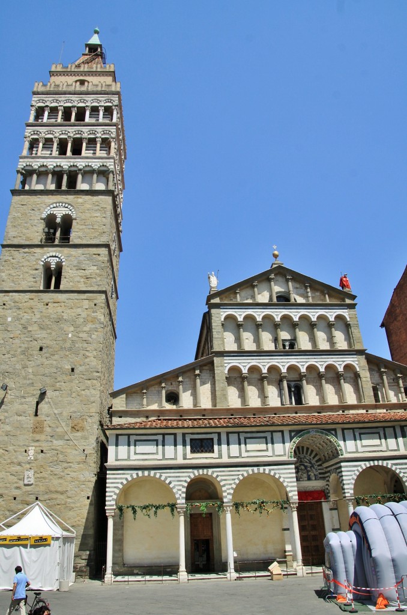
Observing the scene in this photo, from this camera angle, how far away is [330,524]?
21.9 m

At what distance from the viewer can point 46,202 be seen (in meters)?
27.0

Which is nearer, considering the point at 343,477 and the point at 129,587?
the point at 129,587

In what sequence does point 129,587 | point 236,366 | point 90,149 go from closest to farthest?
point 129,587 → point 236,366 → point 90,149

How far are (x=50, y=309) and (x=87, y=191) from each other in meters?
7.82

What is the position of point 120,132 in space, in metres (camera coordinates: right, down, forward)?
(-5.78, -12.16, 32.69)

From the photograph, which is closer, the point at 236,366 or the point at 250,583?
the point at 250,583

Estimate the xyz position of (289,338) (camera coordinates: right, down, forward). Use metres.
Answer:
(4.69, 1.70, 25.81)

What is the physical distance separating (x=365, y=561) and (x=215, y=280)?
54.4 feet

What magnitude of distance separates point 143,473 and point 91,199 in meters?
15.7

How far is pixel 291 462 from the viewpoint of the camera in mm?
20469

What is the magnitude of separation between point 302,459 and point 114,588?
10.4 metres

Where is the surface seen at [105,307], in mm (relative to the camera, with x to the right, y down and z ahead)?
(-5163, 16, 24750)

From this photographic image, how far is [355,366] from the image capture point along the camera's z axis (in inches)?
986

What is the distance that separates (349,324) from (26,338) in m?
17.2

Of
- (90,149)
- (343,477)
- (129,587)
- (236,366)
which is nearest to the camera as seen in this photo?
(129,587)

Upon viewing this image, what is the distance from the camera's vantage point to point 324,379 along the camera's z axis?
24.7m

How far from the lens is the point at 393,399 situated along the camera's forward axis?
24688mm

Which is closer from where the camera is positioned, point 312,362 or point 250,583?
point 250,583

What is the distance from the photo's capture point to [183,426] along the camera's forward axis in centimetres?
2062

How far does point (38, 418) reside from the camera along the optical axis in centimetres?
2133

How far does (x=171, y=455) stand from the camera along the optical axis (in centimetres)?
2041

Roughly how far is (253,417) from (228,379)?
235cm
